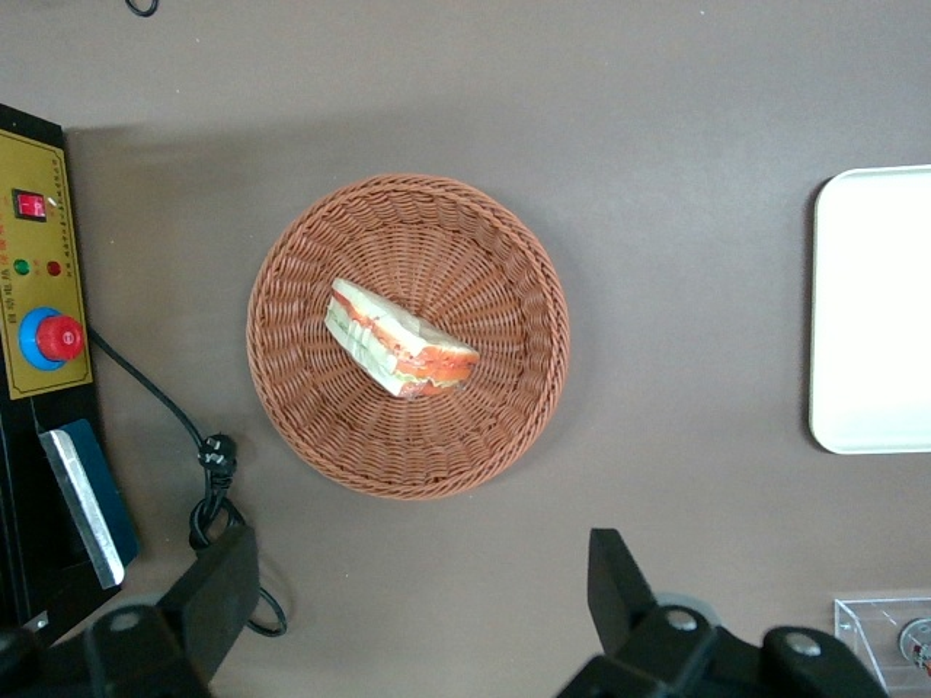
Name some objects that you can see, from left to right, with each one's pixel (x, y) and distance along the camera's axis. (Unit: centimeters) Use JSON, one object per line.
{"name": "black yellow control box", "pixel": [41, 303], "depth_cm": 51.1}
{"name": "sandwich", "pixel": [402, 351], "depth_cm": 43.7}
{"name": "brown wicker basket", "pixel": [442, 249], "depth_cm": 53.6}
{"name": "white tray", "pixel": [870, 393], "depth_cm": 53.6}
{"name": "clear plastic box", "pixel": [873, 628], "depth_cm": 56.5}

